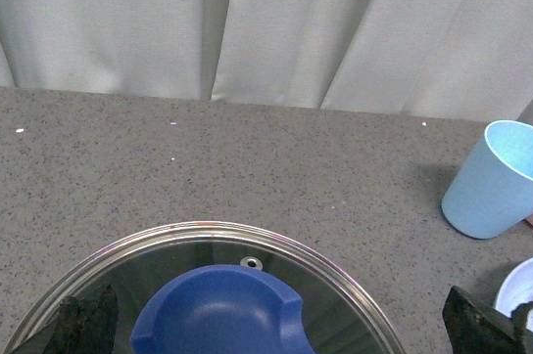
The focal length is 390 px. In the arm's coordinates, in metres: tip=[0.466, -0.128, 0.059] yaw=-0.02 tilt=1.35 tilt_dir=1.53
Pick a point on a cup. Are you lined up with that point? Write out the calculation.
Cup: at (503, 182)
Where the gripper would land, going straight down: (264, 346)
Error right in the picture ≈ 0.200 m
Error up in the picture ≈ 0.182 m
Picture right, in the arm's axes = (cos(yaw), sin(yaw)) = (cos(-0.02), sin(-0.02)) = (1.000, -0.020)
Picture up, in the arm's axes = (-sin(yaw), cos(yaw)) = (0.020, 1.000)
Move = error right · picture right + error up · picture up = 0.200 · (1.000, -0.020) + 0.182 · (0.020, 1.000) = (0.204, 0.178) m
Target = tip + move = (0.466, -0.128) + (0.204, 0.178) = (0.670, 0.050) m
Distance to move = √(0.204² + 0.178²) = 0.271 m
Lined up (within 0.02 m)? 0.271 ≥ 0.02, so no
